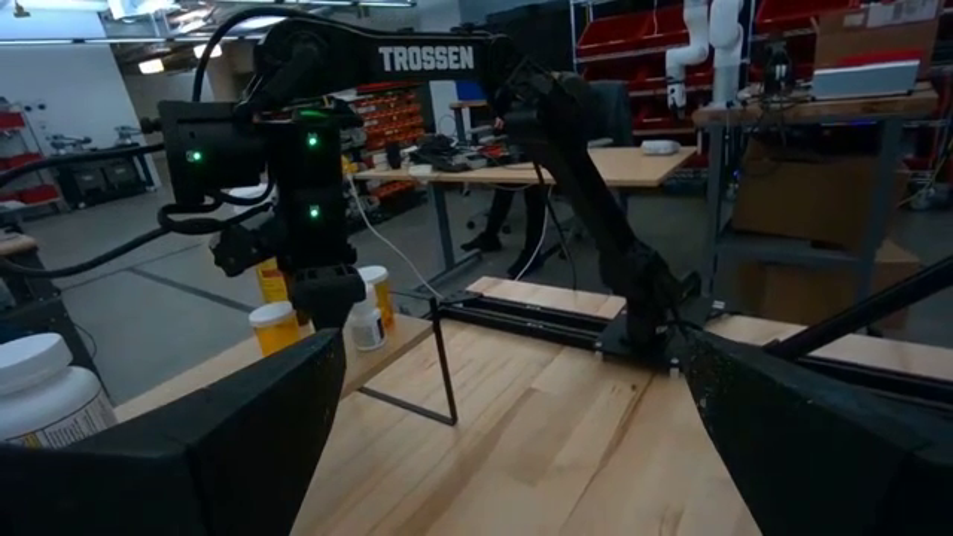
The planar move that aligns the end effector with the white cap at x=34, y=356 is 30 centimetres left and 10 centimetres down.
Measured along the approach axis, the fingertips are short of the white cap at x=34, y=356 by 18 centimetres.
